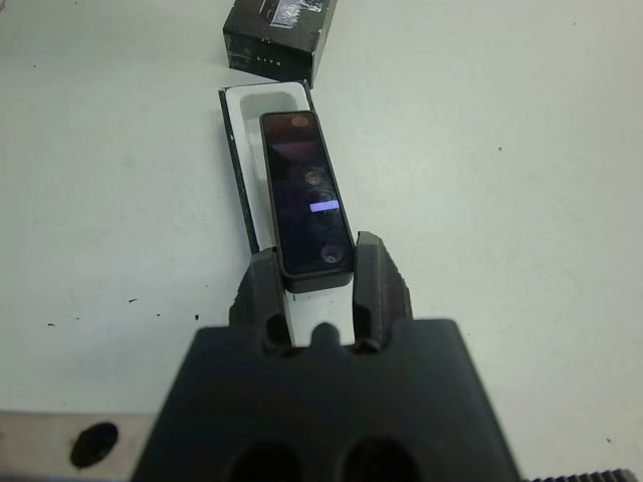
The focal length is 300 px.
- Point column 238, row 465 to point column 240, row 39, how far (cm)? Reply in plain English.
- In the real scene, point column 238, row 465 and point column 240, row 39 are separated by 21.0 cm, point to point.
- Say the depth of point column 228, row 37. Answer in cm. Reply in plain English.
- Measured from the camera, point column 228, row 37 is 17.5 cm away.
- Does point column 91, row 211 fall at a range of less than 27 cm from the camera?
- yes
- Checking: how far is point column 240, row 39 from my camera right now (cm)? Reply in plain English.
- From the lens, point column 240, row 39 is about 17.5 cm away.
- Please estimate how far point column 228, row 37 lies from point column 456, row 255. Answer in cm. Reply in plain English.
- The real-world distance between point column 228, row 37 and point column 456, row 255 is approximately 18.8 cm.
